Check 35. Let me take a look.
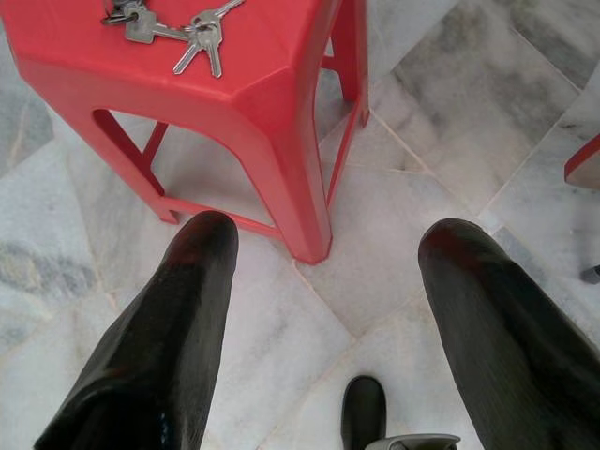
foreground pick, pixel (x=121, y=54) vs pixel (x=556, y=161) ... Pixel (x=121, y=54)
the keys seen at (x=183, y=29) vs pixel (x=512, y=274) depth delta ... 8 inches
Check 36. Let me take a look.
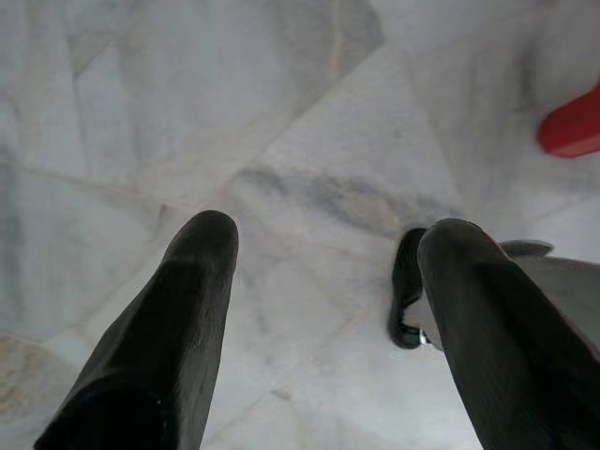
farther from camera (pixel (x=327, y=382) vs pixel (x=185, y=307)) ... Pixel (x=327, y=382)
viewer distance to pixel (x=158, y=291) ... 3 inches
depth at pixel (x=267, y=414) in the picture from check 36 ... 26 inches
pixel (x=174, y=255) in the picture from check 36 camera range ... 3 inches
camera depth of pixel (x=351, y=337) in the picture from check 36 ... 25 inches
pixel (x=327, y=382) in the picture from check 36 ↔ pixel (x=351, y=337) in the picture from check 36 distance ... 3 inches
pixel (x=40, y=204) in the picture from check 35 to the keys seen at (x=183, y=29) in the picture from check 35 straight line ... 25 inches
